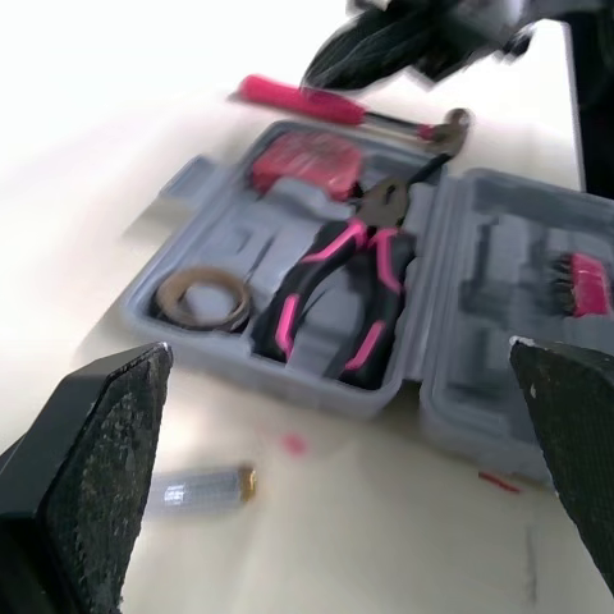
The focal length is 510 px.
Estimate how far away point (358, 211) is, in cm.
27.3
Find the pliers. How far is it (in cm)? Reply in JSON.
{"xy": [372, 236], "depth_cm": 26.7}
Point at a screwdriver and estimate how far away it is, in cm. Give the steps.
Location: (352, 114)
Endpoints: (240, 85), (433, 133)
Apparent span = √((433 − 240)² + (133 − 85)²) = 199 px
Real span ≈ 15.0 cm
Depth = focal length × real span / apparent span = 510 × 15.0 / 199 = 38.4 cm
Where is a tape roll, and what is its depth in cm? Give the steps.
Location: (170, 293)
Endpoints: (155, 296), (249, 300)
Apparent span = √((249 − 155)² + (300 − 296)²) = 94 px
Real span ≈ 4.0 cm
Depth = focal length × real span / apparent span = 510 × 4.0 / 94 = 21.7 cm
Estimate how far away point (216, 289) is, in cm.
22.4
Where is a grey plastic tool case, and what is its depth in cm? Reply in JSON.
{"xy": [491, 230], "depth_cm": 27.8}
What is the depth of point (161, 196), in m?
0.26
